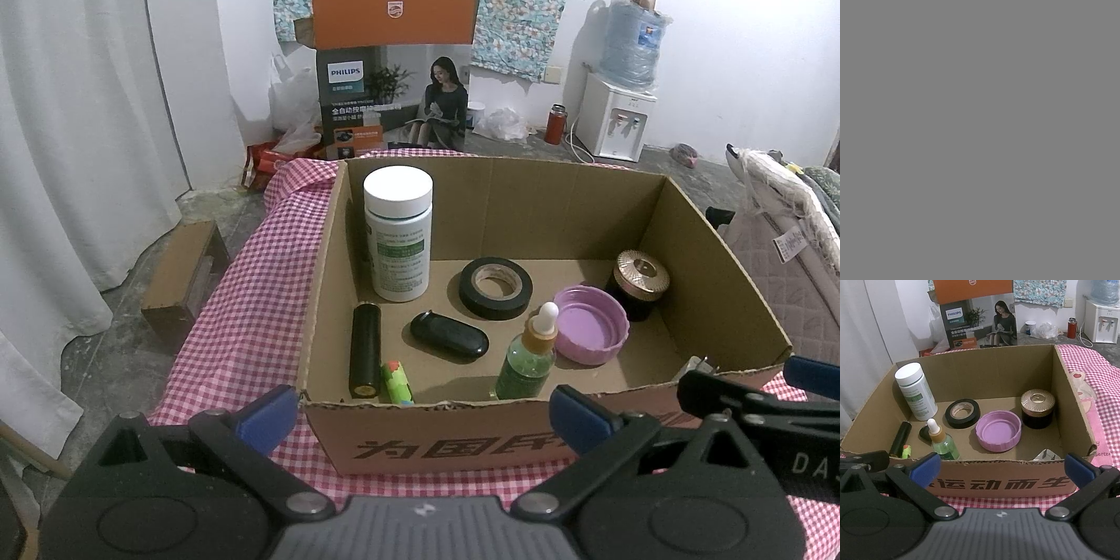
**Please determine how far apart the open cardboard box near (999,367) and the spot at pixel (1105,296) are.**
roughly 56.0 inches

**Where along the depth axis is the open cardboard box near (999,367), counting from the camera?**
roughly 13.0 inches

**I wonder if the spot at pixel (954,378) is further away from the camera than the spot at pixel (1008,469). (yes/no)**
yes

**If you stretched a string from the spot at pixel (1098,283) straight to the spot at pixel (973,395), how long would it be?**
roughly 58.2 inches

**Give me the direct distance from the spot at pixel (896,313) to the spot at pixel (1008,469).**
roughly 54.5 inches

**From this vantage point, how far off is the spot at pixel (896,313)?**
roughly 44.6 inches

